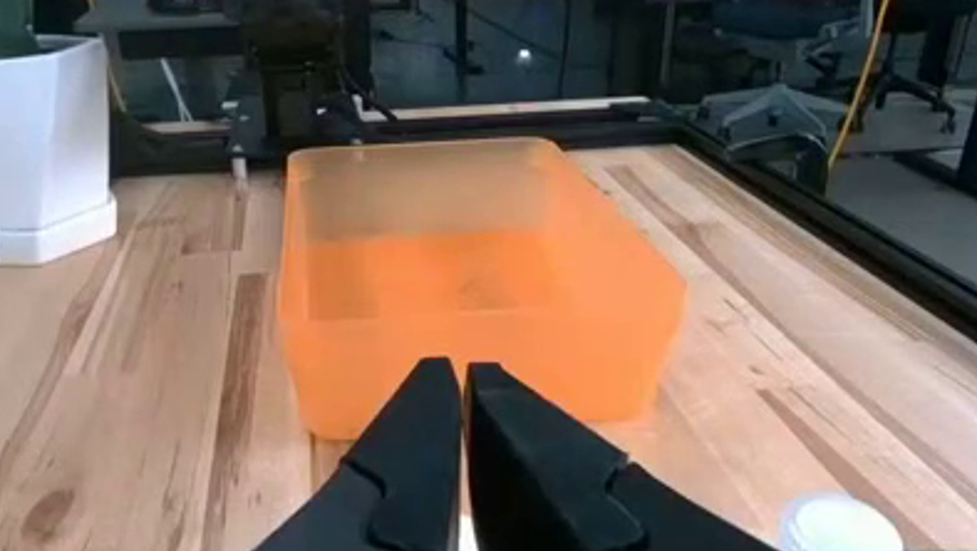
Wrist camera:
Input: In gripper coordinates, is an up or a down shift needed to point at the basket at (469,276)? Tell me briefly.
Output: Move the gripper down.
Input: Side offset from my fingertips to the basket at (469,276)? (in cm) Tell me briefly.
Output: 4.1 cm to the right or so.
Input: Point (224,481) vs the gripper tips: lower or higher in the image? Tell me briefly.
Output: Point (224,481) is lower in the image.
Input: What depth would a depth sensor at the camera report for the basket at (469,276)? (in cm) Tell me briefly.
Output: It's roughly 52.8 cm from the lens.
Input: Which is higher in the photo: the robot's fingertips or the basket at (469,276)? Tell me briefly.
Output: In the photo, the basket at (469,276) appears higher than the robot's fingertips.
